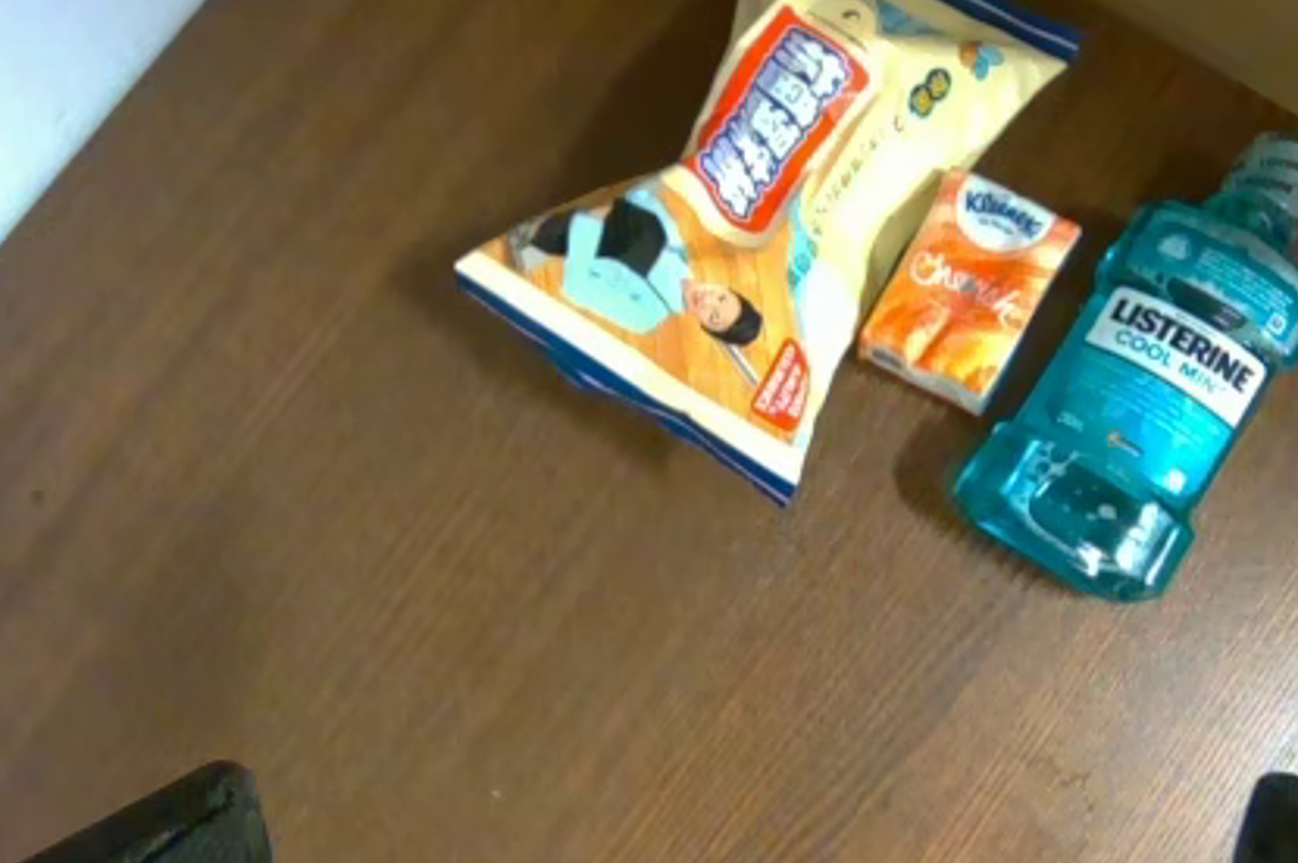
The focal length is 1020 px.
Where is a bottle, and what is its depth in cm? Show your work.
Pixel: (1086, 479)
Edge pixels: (1089, 301), (1257, 404)
Size in the image = sqrt((1257 - 1089)**2 + (404 - 301)**2) = 197 px
Actual size ~ 6.6 cm
Depth = focal length * actual size / size in the image = 1020 * 6.6 / 197 = 34.2 cm
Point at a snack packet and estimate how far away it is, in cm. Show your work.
Pixel: (983, 261)
Edge pixels: (918, 382), (1017, 195)
Size in the image = sqrt((1017 - 918)**2 + (382 - 195)**2) = 212 px
Actual size ~ 7.8 cm
Depth = focal length * actual size / size in the image = 1020 * 7.8 / 212 = 37.5 cm
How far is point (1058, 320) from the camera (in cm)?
38.8
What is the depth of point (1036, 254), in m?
0.364
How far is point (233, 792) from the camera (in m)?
0.090
